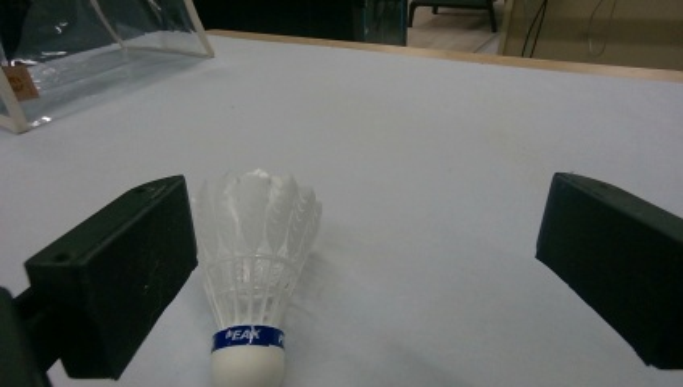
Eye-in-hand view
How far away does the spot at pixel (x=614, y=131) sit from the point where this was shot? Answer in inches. The spot at pixel (x=614, y=131) sits about 9.7 inches away.
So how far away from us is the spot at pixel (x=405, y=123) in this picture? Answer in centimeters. Maybe 28.6 centimeters.
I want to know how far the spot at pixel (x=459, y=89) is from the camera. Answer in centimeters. That's 33.3 centimeters.
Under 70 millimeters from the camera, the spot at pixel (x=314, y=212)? Nope.
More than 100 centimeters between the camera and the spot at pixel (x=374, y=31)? Yep.
